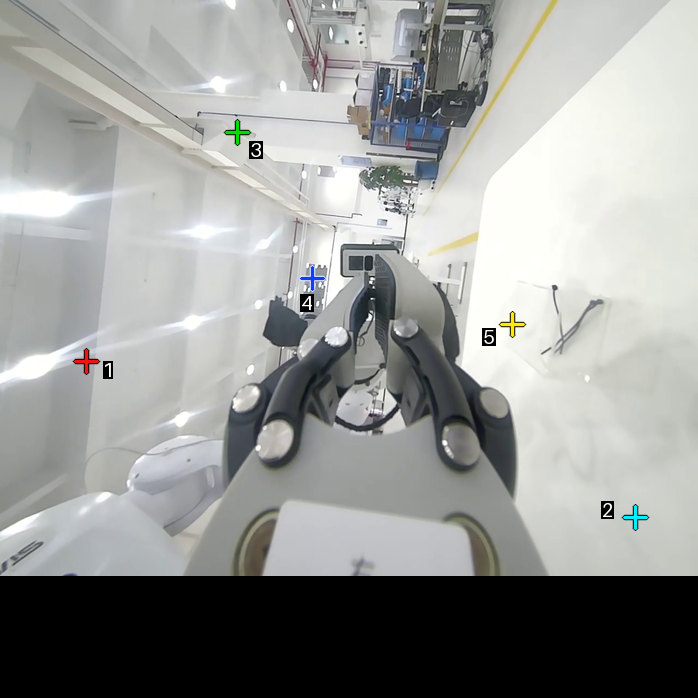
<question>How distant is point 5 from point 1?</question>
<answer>7.69 meters</answer>
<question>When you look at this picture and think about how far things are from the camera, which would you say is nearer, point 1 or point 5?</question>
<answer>Point 5</answer>
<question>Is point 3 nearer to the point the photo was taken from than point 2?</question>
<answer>No</answer>
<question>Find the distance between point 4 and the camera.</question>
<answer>10.05 meters</answer>
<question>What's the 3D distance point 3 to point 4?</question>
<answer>5.57 meters</answer>
